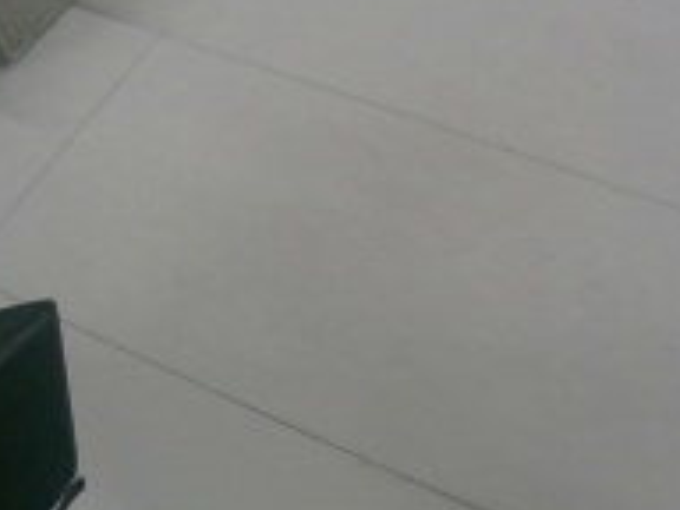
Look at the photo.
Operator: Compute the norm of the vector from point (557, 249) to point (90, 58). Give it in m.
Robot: 0.145 m
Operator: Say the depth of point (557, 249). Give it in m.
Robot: 0.191 m
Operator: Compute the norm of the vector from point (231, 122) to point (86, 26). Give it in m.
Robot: 0.061 m
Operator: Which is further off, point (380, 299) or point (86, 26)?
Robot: point (86, 26)
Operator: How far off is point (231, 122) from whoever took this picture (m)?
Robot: 0.216 m
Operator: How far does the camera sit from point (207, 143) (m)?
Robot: 0.213 m
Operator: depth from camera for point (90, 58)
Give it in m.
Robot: 0.231 m
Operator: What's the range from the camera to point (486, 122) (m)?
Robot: 0.213 m
